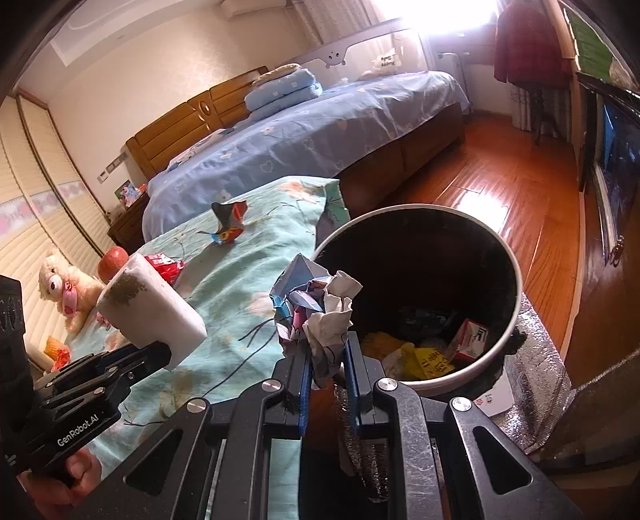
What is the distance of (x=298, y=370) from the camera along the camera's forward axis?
87mm

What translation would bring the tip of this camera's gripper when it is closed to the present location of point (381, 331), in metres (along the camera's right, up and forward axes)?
(0.077, -0.042, 0.200)

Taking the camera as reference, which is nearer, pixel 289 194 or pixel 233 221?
pixel 233 221

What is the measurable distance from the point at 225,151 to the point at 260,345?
64.9 cm

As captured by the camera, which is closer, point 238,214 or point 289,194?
point 238,214

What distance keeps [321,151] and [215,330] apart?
65.8cm

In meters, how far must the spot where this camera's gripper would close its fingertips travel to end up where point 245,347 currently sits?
0.081

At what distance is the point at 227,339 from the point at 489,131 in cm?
212.9

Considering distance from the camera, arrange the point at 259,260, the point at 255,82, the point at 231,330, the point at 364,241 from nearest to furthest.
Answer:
1. the point at 231,330
2. the point at 259,260
3. the point at 364,241
4. the point at 255,82

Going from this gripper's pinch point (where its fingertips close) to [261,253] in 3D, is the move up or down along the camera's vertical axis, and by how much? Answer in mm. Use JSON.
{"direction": "up", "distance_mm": 60}

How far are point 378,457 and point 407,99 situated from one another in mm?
1203

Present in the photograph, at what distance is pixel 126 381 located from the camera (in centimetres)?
10.3

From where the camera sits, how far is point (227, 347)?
180mm

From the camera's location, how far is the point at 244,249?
27.8cm

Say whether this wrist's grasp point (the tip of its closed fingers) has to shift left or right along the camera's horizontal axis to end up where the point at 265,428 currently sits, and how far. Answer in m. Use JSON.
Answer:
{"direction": "left", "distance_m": 0.019}

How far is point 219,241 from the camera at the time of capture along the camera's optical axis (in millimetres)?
282

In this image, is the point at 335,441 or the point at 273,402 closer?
the point at 273,402

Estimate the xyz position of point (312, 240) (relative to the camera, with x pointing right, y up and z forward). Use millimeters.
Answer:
(-17, 44, 314)

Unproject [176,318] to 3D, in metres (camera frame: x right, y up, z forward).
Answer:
(-0.100, -0.029, 0.142)

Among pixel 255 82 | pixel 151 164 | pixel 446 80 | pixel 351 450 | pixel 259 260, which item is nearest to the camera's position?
pixel 259 260

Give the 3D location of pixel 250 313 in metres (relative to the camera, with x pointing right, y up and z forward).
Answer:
(-0.063, -0.032, 0.200)

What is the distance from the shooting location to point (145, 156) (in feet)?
5.598

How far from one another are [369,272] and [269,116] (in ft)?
5.505

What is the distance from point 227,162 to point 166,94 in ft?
7.474

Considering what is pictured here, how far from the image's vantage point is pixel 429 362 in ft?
0.747

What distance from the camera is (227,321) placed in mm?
206

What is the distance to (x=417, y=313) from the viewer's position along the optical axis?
30.5 centimetres
